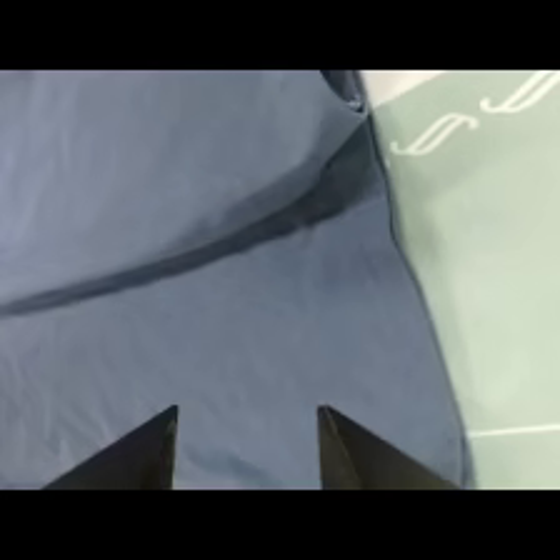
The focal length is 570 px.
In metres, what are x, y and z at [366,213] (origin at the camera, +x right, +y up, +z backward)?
(0.052, 0.041, -0.241)

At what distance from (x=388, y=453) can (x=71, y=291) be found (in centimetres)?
27.7

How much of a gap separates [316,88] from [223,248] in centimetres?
9.1

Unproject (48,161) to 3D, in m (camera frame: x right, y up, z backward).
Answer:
(-0.122, 0.094, -0.360)

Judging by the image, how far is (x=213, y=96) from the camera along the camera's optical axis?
0.27m

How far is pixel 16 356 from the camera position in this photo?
0.43 m

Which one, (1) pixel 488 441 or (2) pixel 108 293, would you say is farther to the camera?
(2) pixel 108 293

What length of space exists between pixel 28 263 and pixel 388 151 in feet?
0.89

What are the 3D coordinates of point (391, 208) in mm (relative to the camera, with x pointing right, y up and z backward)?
(60, 42, -234)

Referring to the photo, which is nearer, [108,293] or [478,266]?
[478,266]

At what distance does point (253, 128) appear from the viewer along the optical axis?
26.4 cm

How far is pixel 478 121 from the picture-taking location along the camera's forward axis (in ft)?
0.67

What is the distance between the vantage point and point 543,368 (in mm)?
213

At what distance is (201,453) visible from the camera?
335 millimetres

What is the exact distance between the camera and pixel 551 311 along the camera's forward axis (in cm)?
20.7

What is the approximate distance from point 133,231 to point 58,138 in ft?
0.26

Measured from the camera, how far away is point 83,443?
406 millimetres

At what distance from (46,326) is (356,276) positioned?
9.75 inches

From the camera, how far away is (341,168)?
243 mm

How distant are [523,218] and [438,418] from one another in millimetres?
90

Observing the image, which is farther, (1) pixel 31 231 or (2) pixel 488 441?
(1) pixel 31 231
